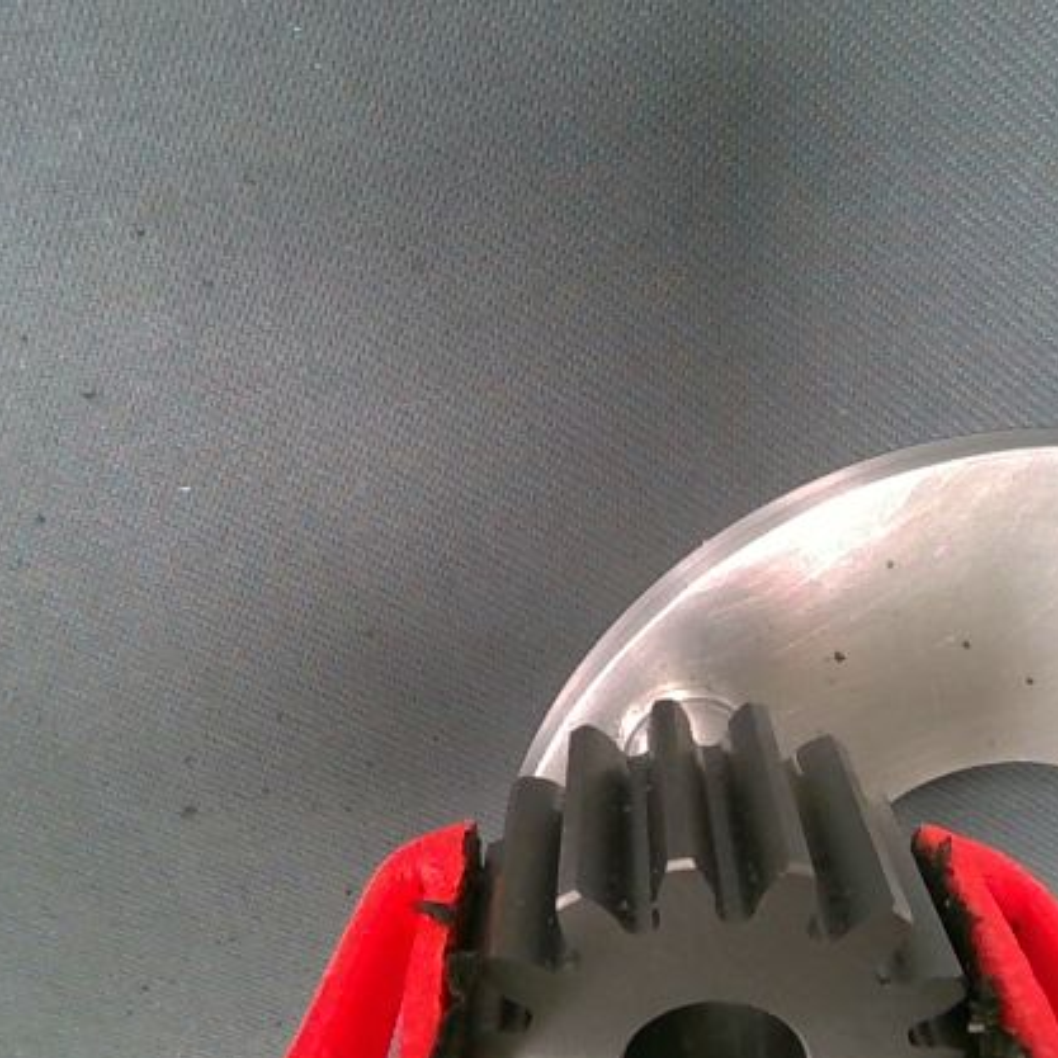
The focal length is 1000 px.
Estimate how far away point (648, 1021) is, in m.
0.077
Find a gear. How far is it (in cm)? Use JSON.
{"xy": [724, 965], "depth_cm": 7.5}
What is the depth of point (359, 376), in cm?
11.6
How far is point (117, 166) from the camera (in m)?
0.105
